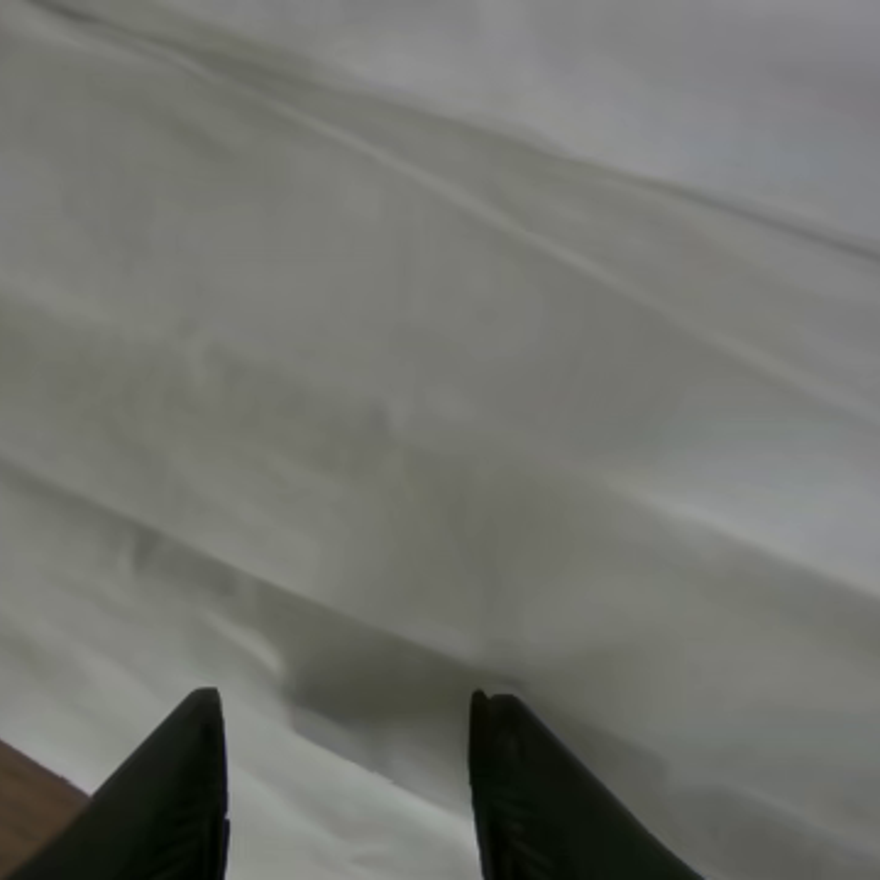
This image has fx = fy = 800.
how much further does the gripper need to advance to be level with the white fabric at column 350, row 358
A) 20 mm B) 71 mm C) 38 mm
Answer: A)
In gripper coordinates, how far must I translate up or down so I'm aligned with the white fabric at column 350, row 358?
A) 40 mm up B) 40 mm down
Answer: A)
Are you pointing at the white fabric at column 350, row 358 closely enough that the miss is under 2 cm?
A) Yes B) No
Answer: B)
